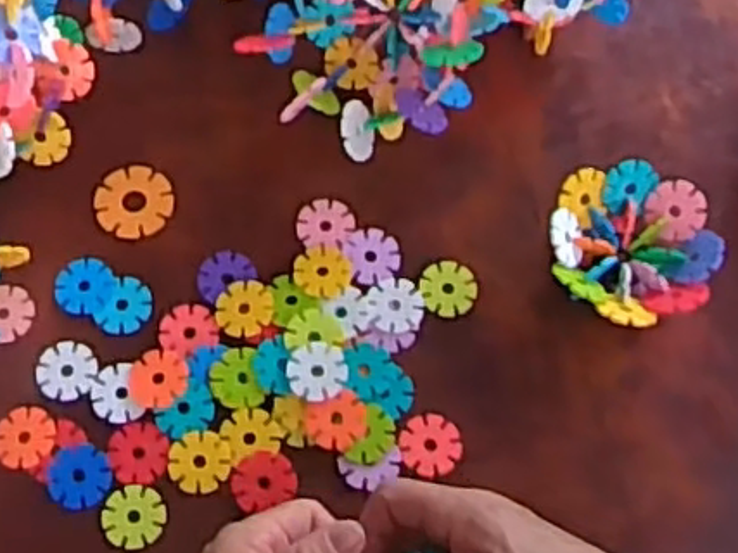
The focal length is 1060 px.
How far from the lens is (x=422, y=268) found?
577 millimetres

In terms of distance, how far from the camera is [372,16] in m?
0.605

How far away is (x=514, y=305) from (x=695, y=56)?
0.198 meters

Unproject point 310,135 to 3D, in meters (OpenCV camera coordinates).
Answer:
(-0.034, -0.081, 0.605)

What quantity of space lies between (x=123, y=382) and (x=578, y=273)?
0.796ft

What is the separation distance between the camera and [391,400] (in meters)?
0.548

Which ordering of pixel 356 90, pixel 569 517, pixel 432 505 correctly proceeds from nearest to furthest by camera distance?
pixel 432 505, pixel 569 517, pixel 356 90

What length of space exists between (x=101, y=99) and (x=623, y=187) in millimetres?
300

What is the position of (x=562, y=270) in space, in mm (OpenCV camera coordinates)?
(100, -3, 547)

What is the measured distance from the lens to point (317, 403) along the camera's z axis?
0.541 metres

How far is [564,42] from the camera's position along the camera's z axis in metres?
0.630

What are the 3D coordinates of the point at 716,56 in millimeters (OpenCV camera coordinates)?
(206, -131, 636)

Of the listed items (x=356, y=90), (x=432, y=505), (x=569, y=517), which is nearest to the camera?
(x=432, y=505)

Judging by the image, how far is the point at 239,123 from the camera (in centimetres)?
60.3

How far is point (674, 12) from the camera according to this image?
2.106ft

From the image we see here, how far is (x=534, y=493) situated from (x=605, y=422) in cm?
5.6

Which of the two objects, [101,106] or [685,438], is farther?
[101,106]

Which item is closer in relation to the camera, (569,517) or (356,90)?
(569,517)

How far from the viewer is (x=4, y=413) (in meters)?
0.535

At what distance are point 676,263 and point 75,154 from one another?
338mm

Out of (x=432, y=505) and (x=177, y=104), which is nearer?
(x=432, y=505)

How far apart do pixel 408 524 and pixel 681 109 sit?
308mm

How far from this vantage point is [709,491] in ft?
1.771
